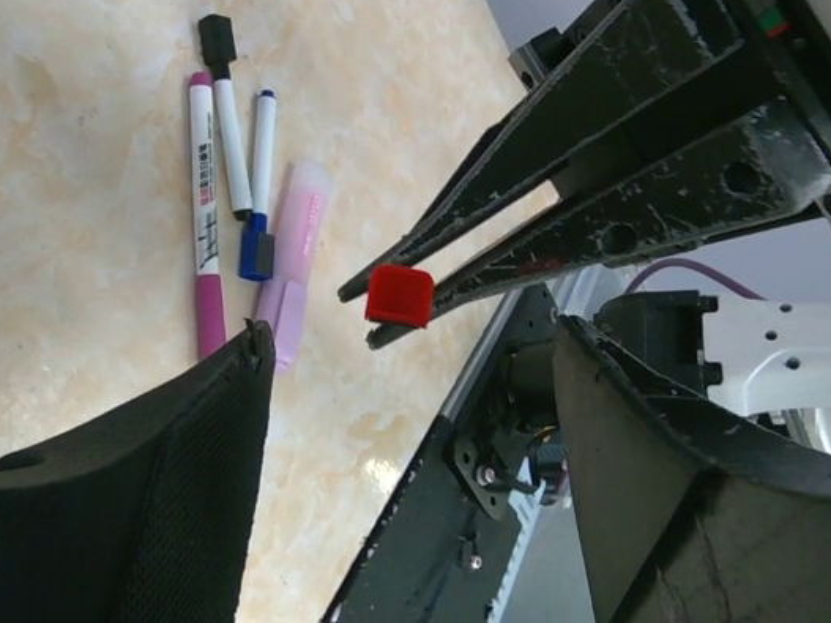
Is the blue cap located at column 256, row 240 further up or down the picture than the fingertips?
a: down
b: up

b

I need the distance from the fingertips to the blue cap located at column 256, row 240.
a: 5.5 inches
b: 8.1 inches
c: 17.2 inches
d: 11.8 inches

b

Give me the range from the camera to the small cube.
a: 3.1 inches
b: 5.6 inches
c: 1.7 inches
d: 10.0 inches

b

